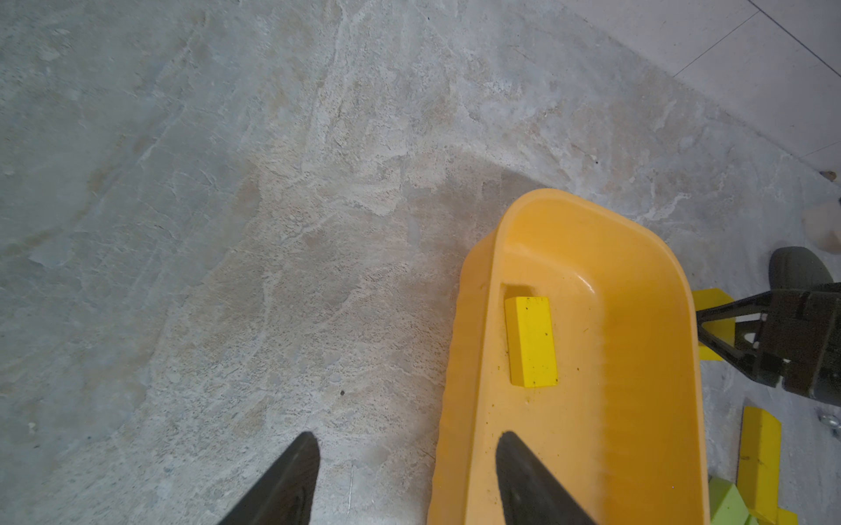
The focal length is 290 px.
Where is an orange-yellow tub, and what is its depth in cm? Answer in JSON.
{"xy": [611, 427], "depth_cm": 22.2}
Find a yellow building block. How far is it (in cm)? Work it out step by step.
Location: (530, 340)
Edges: (507, 343), (553, 339)
Size in pixels = sqrt((553 - 507)**2 + (343 - 339)**2) = 46 px
True size ~ 3.4 cm
Depth = focal length * true size / size in pixels = 290 * 3.4 / 46 = 21.4 cm
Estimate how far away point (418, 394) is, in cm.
19.4
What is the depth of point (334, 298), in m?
0.189
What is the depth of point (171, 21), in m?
0.188
